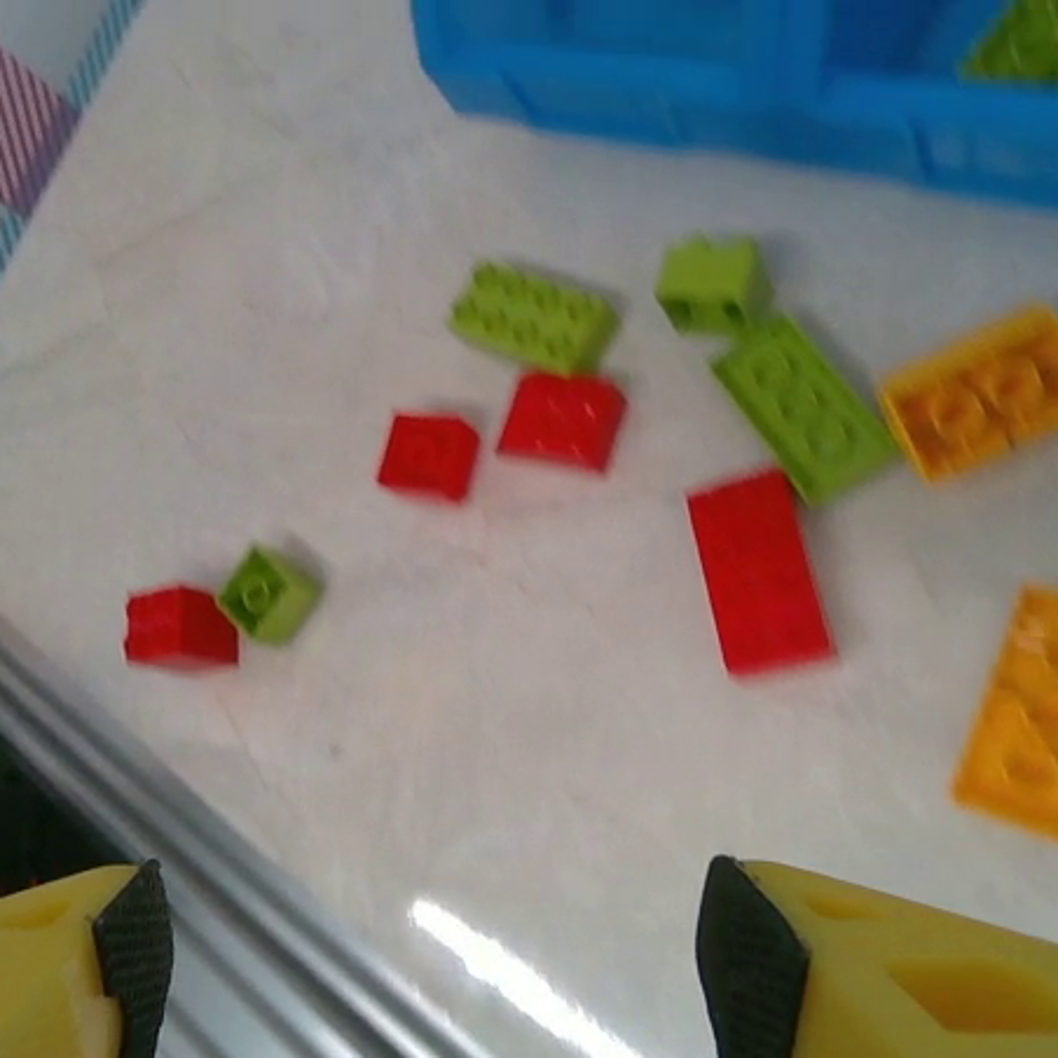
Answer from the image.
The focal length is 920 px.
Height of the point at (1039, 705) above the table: 2 cm
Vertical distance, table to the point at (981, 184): 3 cm
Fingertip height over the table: 23 cm
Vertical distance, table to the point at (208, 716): 0 cm
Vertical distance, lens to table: 31 cm
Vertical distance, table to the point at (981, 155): 4 cm
